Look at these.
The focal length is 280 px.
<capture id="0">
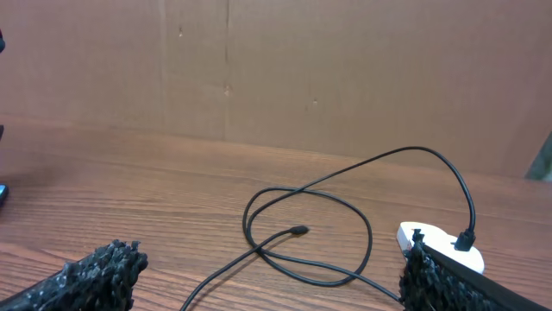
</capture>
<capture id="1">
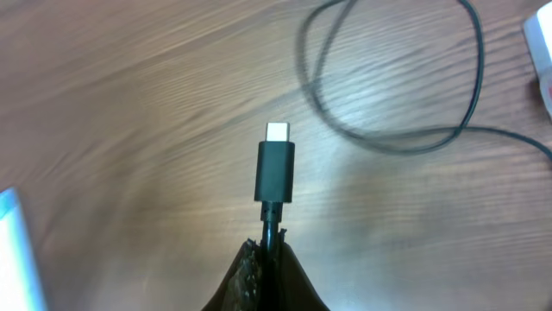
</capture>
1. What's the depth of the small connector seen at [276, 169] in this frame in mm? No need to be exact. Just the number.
91
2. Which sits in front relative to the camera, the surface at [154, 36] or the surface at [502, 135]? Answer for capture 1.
surface at [502, 135]
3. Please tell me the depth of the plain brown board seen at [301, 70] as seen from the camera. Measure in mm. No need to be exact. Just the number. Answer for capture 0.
572
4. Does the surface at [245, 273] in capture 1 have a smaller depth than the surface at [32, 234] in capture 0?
yes
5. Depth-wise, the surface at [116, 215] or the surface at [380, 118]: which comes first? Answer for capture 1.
surface at [380, 118]
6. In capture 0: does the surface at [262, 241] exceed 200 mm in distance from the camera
yes
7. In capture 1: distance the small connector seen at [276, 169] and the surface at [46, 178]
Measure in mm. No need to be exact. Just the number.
509
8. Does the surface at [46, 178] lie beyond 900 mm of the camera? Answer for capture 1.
no
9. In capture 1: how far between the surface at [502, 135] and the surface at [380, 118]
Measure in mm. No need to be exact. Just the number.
116
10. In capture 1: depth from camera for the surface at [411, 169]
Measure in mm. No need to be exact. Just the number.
298
